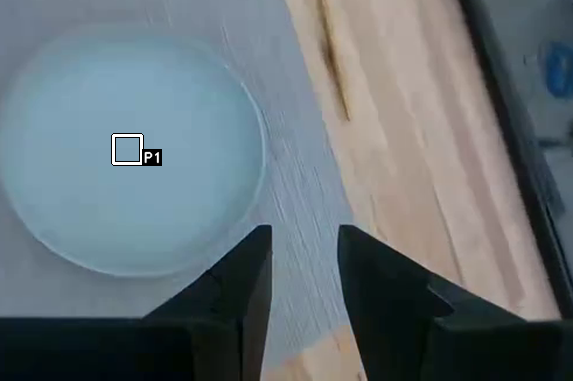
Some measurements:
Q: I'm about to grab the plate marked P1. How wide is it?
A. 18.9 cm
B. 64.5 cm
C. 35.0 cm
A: A. 18.9 cm
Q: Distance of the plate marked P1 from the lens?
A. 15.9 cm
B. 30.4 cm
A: B. 30.4 cm
